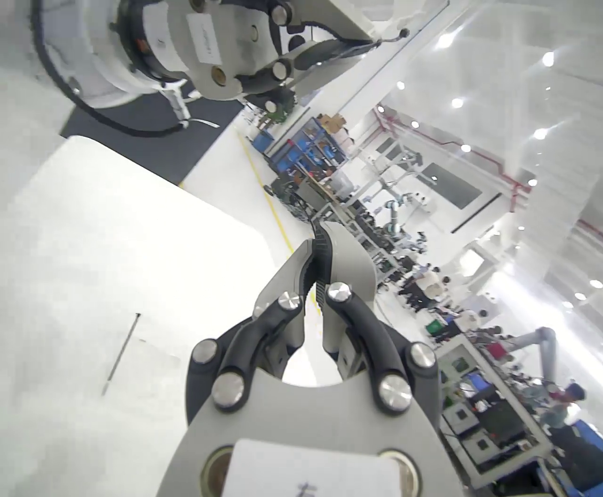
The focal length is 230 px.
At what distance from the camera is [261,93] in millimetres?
138

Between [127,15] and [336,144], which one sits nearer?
[127,15]

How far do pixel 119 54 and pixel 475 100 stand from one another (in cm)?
627.7

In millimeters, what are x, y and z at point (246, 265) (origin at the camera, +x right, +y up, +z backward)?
(-187, -79, -665)

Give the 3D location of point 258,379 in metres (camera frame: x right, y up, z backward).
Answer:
(-0.014, -0.039, -0.061)

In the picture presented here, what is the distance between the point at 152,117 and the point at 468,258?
7.00 m

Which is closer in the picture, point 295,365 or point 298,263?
point 298,263

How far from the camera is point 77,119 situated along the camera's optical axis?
1.11 meters

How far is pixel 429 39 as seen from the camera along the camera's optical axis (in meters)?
3.73

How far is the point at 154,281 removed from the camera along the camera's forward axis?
0.39m

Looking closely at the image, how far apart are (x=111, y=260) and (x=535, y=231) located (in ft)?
24.83

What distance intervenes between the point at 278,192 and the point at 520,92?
4.62 meters

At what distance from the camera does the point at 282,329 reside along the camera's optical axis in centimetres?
8.0

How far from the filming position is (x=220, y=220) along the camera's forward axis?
2.408ft

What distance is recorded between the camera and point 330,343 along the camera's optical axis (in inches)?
3.74

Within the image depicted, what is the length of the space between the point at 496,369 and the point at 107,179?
3.36 meters

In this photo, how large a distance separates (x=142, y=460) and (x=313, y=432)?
0.31 meters

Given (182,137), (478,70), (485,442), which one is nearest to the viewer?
(182,137)

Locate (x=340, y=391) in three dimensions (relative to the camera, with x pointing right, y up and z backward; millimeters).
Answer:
(8, -40, -58)

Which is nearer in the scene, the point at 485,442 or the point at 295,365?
the point at 295,365

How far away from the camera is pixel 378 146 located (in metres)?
6.78

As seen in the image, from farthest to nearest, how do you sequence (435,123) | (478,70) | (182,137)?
(435,123) → (478,70) → (182,137)

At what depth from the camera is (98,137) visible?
4.025 feet
